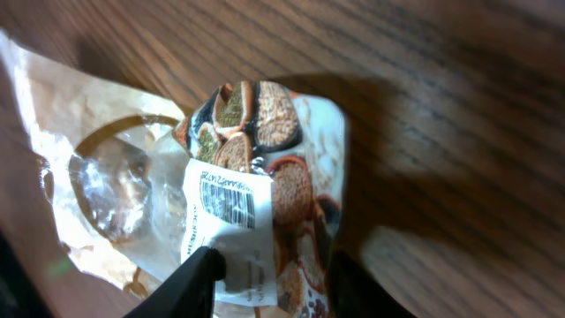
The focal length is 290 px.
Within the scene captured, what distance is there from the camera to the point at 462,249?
99 mm

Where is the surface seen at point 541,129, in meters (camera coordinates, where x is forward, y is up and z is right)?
(0.082, 0.008, 0.075)

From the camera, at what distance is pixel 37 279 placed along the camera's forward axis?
316mm

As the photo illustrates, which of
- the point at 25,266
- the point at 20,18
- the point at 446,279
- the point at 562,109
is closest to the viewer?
the point at 562,109

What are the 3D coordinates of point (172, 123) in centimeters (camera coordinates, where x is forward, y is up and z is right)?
(14.1, 1.7, -5.3)

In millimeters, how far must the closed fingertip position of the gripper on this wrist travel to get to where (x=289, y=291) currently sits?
9

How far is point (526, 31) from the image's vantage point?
79 millimetres

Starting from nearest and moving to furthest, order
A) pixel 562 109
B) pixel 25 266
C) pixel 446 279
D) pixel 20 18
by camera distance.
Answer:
pixel 562 109
pixel 446 279
pixel 20 18
pixel 25 266

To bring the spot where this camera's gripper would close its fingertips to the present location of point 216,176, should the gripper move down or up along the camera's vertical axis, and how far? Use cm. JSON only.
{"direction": "up", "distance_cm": 2.9}

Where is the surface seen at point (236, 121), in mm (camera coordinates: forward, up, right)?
(85, 11, -13)

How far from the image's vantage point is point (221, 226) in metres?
0.092

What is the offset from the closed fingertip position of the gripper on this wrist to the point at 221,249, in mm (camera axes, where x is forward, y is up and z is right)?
(-1, 5, -19)

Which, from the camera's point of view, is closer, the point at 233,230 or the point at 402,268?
the point at 233,230

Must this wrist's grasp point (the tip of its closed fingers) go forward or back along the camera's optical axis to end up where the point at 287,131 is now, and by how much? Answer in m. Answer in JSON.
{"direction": "back", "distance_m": 0.019}

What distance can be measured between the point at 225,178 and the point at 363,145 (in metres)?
0.053

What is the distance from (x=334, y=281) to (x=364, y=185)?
41 millimetres

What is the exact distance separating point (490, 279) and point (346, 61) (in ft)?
0.296

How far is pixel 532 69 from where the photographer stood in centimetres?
8.0

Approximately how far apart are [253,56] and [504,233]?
0.367 ft

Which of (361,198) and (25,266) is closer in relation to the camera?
(361,198)

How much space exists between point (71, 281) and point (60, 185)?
0.647 feet

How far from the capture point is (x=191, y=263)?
0.076 meters

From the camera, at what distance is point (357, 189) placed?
112mm

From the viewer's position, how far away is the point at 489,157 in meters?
0.089

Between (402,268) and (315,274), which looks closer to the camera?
(315,274)

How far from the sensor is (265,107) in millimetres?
78

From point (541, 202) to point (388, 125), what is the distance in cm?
5.0
